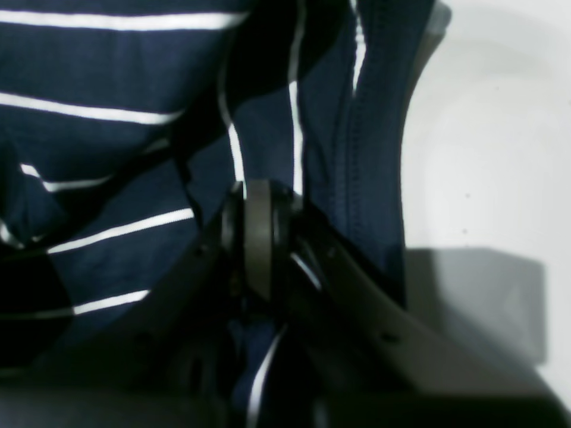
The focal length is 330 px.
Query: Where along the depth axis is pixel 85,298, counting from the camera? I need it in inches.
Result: ~5.3 in
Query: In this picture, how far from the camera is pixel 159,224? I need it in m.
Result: ~0.135 m
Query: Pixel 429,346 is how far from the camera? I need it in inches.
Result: ~2.2 in
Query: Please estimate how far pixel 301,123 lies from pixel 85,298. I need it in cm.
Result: ~11.9 cm
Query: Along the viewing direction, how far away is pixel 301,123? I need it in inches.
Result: ~5.3 in
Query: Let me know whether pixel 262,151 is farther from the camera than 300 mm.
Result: No
